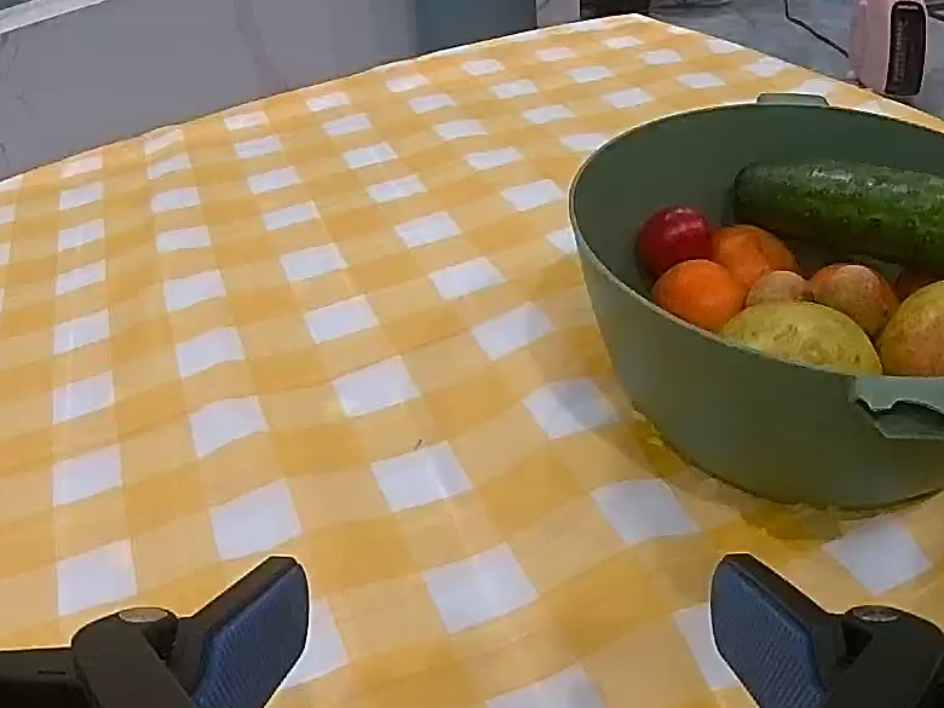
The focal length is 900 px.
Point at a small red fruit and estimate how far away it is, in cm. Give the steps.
Position in the image: (675, 235)
Opposite edges: (637, 252), (709, 222)
Apparent size = sqrt((709 - 637)^2 + (252 - 222)^2) = 78 px
True size ≈ 3.2 cm
Depth = focal length * true size / apparent size = 900 * 3.2 / 78 = 36.9 cm
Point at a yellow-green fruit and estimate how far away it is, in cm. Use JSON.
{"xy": [810, 333], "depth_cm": 28.1}
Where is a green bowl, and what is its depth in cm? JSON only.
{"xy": [790, 431], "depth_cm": 25.6}
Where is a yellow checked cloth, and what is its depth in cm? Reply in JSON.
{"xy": [306, 322], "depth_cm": 41.3}
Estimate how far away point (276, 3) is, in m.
1.699
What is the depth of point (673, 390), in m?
0.281
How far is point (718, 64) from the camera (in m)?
0.653
